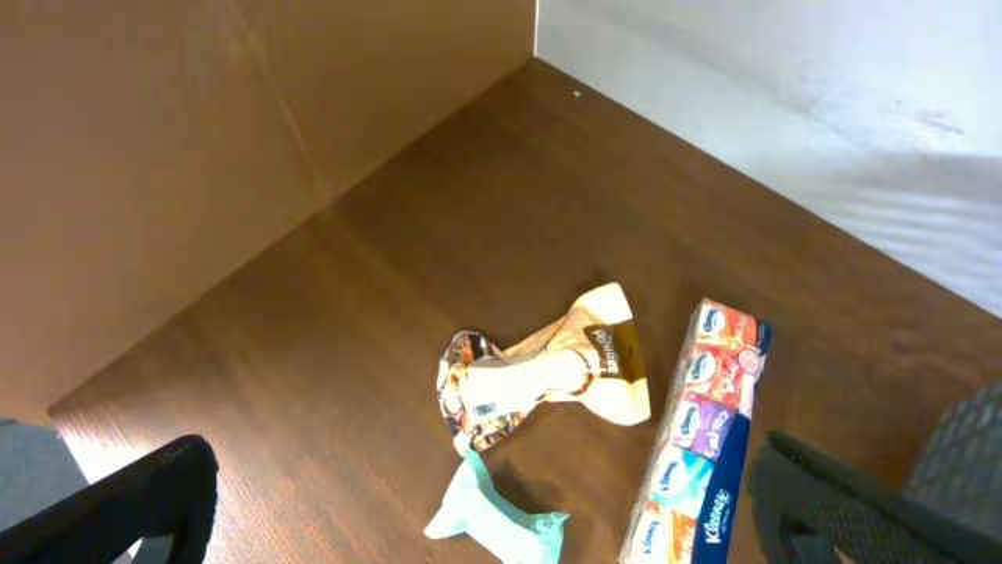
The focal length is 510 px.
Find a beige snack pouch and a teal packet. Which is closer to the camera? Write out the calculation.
Beige snack pouch: pixel (575, 362), depth ~ 51.8 cm
Teal packet: pixel (520, 535), depth ~ 43.1 cm
Depths: 43.1 < 51.8
Answer: teal packet
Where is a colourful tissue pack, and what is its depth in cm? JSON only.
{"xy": [686, 503], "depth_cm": 43.2}
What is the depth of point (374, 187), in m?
0.699
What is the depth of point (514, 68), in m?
0.812
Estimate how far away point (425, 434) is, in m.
0.524
